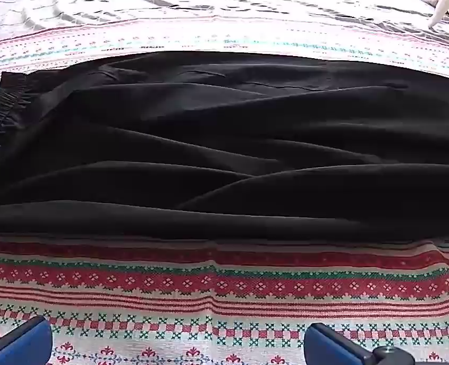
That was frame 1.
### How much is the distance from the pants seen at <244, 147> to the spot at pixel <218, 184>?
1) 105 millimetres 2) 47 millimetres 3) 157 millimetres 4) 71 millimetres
4) 71 millimetres

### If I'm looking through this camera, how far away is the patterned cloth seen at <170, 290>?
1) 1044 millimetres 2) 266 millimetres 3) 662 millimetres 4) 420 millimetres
2) 266 millimetres

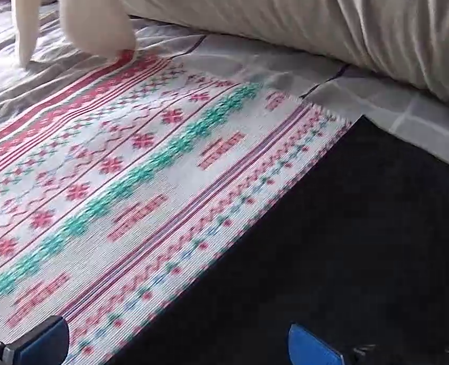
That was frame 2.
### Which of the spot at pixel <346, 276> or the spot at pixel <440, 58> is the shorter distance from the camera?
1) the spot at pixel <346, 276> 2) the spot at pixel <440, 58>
1) the spot at pixel <346, 276>

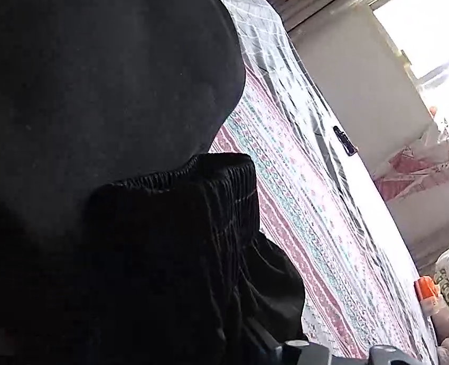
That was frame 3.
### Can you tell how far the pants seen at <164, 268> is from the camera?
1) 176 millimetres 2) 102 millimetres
2) 102 millimetres

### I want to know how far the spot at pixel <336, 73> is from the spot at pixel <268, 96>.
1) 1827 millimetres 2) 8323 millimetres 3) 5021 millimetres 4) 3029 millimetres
1) 1827 millimetres

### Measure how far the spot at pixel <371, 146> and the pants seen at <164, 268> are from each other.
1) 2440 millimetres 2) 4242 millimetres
1) 2440 millimetres

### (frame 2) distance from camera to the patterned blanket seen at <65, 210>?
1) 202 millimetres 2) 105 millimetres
1) 202 millimetres

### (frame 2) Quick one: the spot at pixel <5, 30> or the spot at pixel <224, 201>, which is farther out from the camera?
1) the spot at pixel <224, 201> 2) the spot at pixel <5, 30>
2) the spot at pixel <5, 30>

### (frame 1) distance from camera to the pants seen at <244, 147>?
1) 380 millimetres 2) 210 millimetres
1) 380 millimetres

